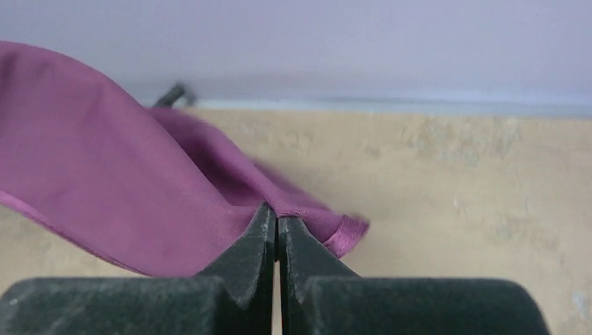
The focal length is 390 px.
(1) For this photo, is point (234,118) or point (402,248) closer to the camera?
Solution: point (402,248)
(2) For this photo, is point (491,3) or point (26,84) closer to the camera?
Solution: point (26,84)
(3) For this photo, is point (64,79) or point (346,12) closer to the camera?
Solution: point (64,79)
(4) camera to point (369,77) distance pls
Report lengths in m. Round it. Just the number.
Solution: 0.58
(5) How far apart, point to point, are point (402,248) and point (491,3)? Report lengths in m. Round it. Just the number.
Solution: 0.32
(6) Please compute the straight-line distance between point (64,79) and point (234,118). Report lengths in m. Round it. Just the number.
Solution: 0.43
